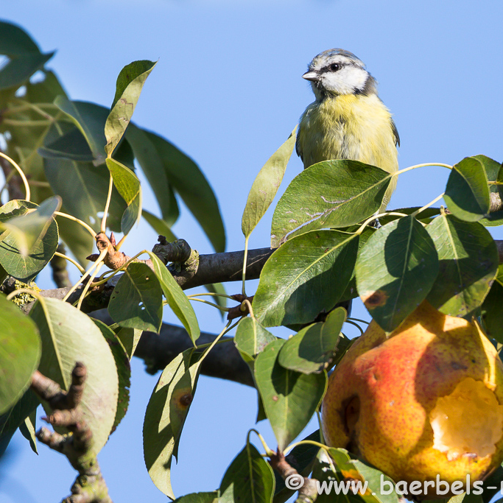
the spot at pixel x=177, y=389 or the pear fruit farther away - the spot at pixel x=177, y=389
the spot at pixel x=278, y=278 or the spot at pixel x=9, y=328 farther away - the spot at pixel x=278, y=278
camera-to-green leaf at x=86, y=350 distance - 339 millimeters
the spot at pixel x=387, y=235 distance from lens - 355 millimeters
Euclidean the green leaf at x=86, y=350–the pear fruit at x=423, y=401 - 128 millimeters
